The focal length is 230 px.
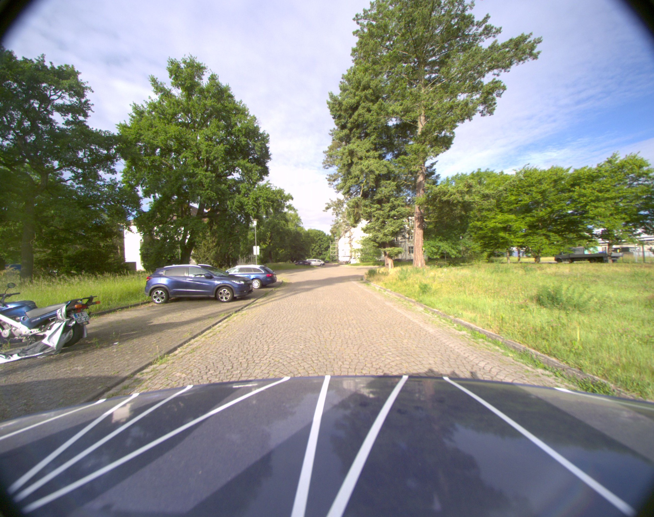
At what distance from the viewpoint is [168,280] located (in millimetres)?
9347

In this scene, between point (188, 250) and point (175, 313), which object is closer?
point (175, 313)

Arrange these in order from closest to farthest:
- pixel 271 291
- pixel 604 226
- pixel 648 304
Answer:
pixel 648 304
pixel 271 291
pixel 604 226

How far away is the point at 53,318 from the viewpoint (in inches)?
166

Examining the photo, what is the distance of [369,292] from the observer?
11880 mm

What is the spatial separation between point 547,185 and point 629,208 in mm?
5852

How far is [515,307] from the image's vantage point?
6.20m

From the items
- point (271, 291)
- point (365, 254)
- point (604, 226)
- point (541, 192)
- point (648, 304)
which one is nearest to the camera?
point (648, 304)

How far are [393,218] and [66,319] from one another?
21.2 m

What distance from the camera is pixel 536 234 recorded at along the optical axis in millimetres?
25783

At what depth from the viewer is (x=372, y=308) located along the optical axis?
791 cm

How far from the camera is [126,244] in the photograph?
5497 centimetres

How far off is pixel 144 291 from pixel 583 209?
111 ft

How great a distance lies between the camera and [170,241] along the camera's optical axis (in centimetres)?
2499

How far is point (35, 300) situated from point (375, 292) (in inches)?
476

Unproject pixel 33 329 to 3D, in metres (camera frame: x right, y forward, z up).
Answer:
(-5.37, 4.19, -1.25)

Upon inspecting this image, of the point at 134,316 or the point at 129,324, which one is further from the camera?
the point at 134,316

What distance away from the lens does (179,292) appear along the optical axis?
9299mm

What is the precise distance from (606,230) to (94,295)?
117ft

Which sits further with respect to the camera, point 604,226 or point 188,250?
point 188,250

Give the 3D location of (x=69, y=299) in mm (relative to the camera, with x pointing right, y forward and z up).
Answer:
(-8693, 7707, -1295)

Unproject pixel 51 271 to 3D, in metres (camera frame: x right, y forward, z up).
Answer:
(-29.56, 24.55, -1.08)

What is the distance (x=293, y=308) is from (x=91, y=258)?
2936cm
